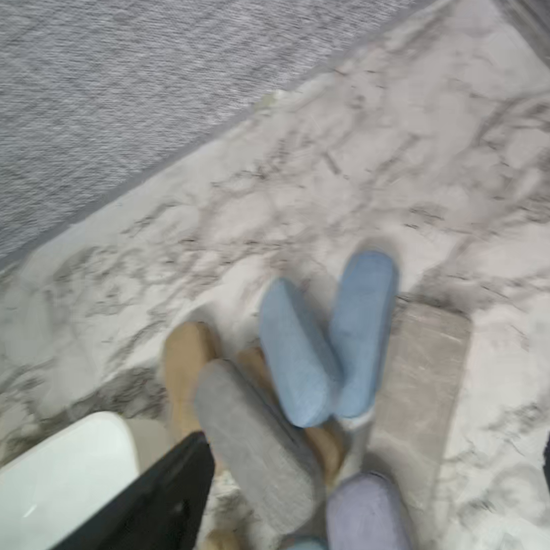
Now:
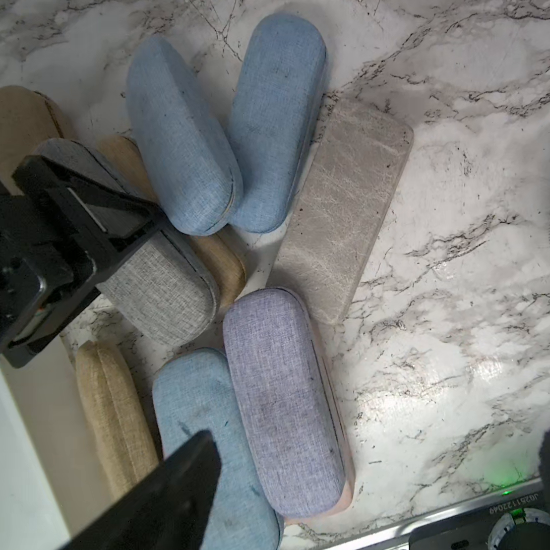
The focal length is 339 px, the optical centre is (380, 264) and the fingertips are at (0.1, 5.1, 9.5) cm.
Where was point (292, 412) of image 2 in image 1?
out of view
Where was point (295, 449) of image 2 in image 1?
out of view
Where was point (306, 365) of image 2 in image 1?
out of view
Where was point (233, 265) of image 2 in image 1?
[333, 449]
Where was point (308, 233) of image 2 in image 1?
[394, 417]
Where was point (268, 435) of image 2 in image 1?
out of view
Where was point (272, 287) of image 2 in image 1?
[367, 471]
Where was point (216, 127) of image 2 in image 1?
[320, 337]
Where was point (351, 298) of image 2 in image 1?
[437, 477]
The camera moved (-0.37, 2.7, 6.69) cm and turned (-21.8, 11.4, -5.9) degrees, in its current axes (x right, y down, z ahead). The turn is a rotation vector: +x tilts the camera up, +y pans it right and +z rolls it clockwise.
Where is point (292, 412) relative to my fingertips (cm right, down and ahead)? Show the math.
In image 1: out of view, so can't triangulate
Depth by eye ~ 23.9 cm
Right of the camera ~ -6.2 cm
Down from the camera ~ 9.8 cm
Offset = (right, down, depth) - fingertips = (-6.2, 9.8, 23.9) - (0.1, 5.1, 9.5) = (-6.3, 4.7, 14.4) cm
Between the fingers? no
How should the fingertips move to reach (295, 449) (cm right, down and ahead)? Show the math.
In image 1: out of view, so can't triangulate
Depth by eye ~ 24.0 cm
Right of the camera ~ -6.0 cm
Down from the camera ~ 12.2 cm
Offset = (right, down, depth) - fingertips = (-6.0, 12.2, 24.0) - (0.1, 5.1, 9.5) = (-6.1, 7.1, 14.5) cm
Between the fingers? no
